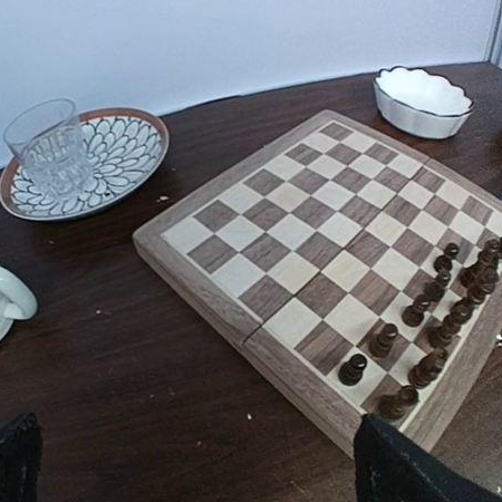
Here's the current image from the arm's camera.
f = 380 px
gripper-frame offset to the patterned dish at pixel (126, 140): Left: 9.2 centimetres / up: 2.0 centimetres / forward: 40.7 centimetres
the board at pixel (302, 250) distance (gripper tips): 22.4 centimetres
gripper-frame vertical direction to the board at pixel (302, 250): Down
